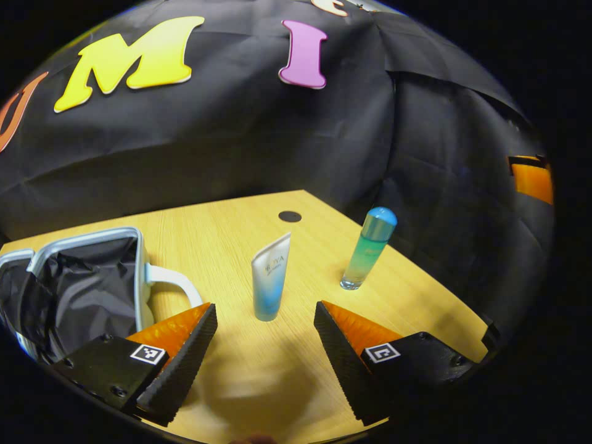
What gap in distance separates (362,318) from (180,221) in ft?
1.298

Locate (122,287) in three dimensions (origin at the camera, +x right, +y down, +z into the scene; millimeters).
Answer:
(-230, 102, 171)

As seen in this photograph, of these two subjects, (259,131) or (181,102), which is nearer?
(181,102)

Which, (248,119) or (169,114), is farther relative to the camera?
(248,119)

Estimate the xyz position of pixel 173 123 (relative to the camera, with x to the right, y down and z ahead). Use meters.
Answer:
(-0.245, -0.237, 0.299)

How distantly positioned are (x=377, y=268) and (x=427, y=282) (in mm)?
119

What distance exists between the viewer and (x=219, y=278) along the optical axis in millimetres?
259

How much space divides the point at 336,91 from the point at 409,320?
2.078 feet

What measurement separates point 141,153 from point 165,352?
0.423 meters

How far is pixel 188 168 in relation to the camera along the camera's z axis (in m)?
0.375

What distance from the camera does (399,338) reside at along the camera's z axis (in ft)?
0.239

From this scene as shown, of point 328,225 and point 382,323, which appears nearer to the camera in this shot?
point 382,323

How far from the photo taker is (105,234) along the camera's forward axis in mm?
183

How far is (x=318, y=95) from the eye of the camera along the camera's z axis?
0.431 meters

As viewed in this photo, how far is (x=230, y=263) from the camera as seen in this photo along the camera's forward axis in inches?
11.43

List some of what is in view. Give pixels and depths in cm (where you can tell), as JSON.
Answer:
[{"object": "bottle", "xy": [367, 249], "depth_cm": 22.4}, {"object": "open suitcase", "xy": [79, 290]}, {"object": "upright tube", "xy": [269, 277], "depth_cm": 17.1}, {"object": "desk", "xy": [221, 240], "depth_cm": 33.7}]

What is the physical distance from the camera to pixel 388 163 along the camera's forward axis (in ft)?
2.196

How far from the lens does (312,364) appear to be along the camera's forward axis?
16.4 centimetres
